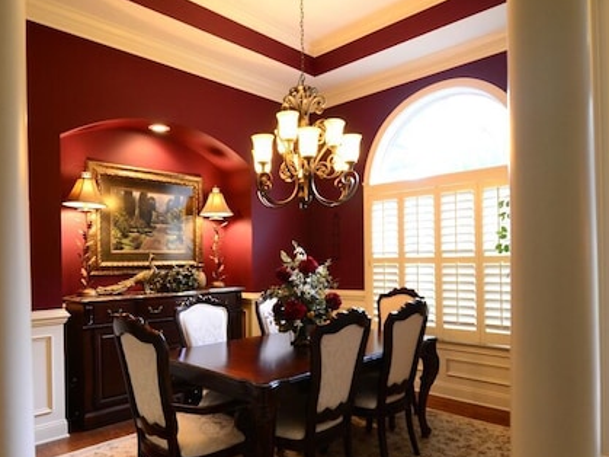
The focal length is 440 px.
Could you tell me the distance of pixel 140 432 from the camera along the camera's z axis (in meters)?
2.31

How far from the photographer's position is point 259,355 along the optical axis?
278 cm

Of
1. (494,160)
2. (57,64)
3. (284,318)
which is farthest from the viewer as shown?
(494,160)

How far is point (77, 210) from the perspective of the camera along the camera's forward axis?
414 cm

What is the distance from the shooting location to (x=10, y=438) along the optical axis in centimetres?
127

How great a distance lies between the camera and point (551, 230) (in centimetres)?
132

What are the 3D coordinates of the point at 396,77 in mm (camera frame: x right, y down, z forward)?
(956, -1572, 4786)

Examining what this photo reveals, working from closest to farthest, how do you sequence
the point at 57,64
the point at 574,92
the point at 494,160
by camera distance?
the point at 574,92 → the point at 57,64 → the point at 494,160

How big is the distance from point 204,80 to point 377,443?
3.66 metres

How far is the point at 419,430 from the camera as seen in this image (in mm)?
3462

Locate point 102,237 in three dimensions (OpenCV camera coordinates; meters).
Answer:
(-1.95, 0.10, 4.22)

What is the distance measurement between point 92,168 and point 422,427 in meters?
3.66

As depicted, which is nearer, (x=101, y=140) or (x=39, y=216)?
(x=39, y=216)

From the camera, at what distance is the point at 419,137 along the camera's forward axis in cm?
481

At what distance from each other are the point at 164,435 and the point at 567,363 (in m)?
1.75

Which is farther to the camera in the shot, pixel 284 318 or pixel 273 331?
pixel 273 331

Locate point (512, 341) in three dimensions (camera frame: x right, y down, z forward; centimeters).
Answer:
(64, 35, 138)

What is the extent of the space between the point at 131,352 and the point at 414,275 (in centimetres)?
306

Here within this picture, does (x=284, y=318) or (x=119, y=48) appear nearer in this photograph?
(x=284, y=318)

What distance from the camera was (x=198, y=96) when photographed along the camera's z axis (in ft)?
14.6

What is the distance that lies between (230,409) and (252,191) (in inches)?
121

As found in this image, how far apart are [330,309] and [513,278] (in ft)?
6.01

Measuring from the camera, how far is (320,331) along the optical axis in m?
2.30
